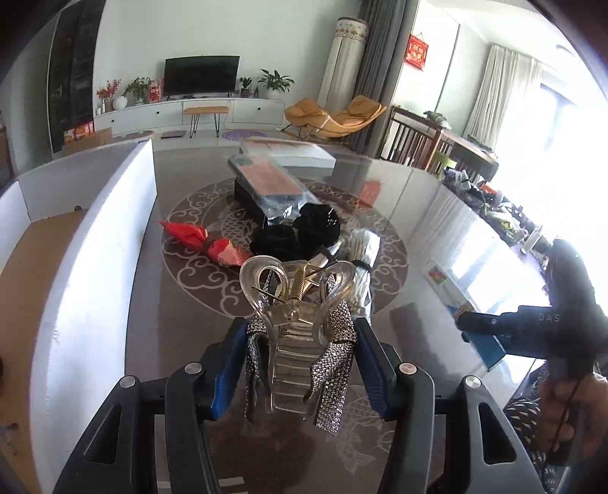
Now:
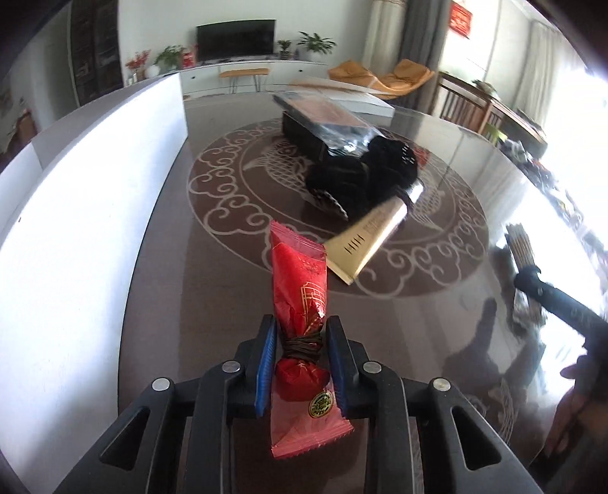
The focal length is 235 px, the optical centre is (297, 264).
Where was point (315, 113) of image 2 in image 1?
[259, 182]
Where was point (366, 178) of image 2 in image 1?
[296, 242]
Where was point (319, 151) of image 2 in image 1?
[262, 219]
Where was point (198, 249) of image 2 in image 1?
[175, 300]
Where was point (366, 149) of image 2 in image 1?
[298, 214]
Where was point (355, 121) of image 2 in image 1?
[293, 187]
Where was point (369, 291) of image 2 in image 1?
hidden
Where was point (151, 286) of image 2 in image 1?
[143, 327]
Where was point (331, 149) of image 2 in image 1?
[269, 219]
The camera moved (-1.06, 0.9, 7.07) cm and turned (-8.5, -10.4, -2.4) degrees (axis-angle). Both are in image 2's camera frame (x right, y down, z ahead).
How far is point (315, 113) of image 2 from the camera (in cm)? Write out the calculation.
Match in image 1: (259, 182)
Lens distortion: too large to triangulate
Estimated depth ≈ 21.8 cm
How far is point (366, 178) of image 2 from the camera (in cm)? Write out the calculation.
Match in image 1: (296, 242)
Lens distortion: too large to triangulate
Estimated depth ≈ 17.5 cm
